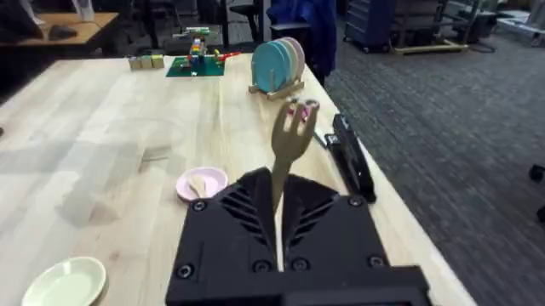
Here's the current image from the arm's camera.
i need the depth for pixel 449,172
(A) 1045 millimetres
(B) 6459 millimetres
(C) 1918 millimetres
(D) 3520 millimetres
(C) 1918 millimetres

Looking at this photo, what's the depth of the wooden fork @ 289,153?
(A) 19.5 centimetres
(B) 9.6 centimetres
(A) 19.5 centimetres

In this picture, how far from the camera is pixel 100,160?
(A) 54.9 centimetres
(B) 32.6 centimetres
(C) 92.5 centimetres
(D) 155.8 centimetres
(A) 54.9 centimetres

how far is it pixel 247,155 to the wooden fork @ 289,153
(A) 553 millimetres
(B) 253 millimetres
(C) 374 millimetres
(C) 374 millimetres

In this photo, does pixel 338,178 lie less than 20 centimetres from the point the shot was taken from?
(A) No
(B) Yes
(A) No

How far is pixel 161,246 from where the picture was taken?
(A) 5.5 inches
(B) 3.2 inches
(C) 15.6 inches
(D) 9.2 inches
(C) 15.6 inches

